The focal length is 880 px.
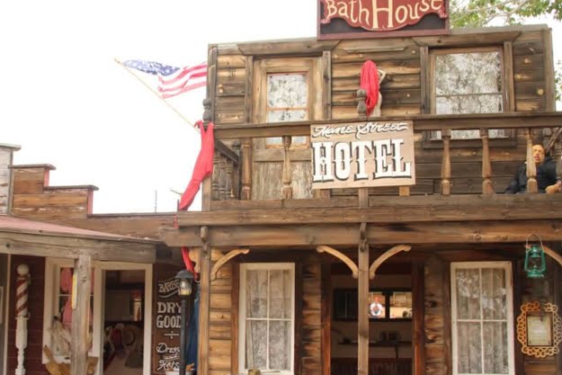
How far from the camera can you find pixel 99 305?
1350cm

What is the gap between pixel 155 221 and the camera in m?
13.7

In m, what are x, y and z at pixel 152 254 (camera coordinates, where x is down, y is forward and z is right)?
(0.96, 12.37, -1.82)

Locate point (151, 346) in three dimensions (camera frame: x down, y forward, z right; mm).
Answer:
(2410, 13177, -1958)

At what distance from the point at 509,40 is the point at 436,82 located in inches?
41.6

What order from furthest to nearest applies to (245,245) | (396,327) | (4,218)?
(396,327)
(4,218)
(245,245)

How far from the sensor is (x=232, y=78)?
12.3m

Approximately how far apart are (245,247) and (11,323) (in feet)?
17.1

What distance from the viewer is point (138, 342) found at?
14.1 meters

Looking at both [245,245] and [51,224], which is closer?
[245,245]

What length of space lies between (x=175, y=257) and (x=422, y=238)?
4.49 m

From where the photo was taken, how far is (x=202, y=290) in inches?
397

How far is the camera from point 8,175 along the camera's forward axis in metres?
13.9

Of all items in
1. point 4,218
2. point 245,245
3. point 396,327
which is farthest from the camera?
point 396,327

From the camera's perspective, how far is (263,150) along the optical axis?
12014 millimetres

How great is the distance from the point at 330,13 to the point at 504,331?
4.76 m

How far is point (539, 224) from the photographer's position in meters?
9.52

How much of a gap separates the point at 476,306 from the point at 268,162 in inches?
130

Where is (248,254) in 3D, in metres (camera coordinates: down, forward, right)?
(0.88, 11.63, -0.43)

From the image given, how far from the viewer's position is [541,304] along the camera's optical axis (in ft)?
35.4

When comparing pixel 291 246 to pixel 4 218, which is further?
pixel 4 218

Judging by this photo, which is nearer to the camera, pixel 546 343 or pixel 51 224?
pixel 546 343

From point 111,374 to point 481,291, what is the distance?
21.0 ft
